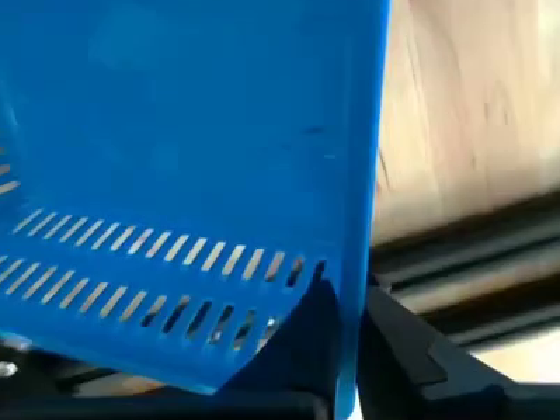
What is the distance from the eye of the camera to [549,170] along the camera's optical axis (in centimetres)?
20.4

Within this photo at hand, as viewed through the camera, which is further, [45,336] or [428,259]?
[428,259]

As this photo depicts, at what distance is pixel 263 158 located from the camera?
0.554 ft

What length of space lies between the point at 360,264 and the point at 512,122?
14.2 cm

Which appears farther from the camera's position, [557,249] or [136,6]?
[557,249]

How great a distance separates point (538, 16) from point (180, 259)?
0.529 feet

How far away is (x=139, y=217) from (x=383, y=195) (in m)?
0.108

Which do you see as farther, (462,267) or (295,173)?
(462,267)

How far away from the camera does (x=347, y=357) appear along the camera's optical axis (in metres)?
0.090

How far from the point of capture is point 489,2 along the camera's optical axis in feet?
0.532

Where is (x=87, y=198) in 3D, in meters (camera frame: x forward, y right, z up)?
(0.196, -0.081, 0.005)

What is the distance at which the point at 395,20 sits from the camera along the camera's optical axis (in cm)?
16.4

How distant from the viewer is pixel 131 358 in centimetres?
13.6

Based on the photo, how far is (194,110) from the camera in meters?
0.169

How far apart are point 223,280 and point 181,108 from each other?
0.065m

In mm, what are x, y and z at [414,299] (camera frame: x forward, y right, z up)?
(243, 74, -49)

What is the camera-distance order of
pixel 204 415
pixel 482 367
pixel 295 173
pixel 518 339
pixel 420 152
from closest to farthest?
pixel 204 415 < pixel 482 367 < pixel 295 173 < pixel 420 152 < pixel 518 339

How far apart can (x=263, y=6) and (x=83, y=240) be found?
11.2 cm

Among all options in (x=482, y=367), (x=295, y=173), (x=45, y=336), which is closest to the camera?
(x=482, y=367)

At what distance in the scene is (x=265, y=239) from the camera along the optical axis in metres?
0.179

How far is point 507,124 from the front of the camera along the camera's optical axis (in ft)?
0.623

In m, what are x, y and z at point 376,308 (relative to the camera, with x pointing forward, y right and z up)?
(0.087, 0.019, -0.019)
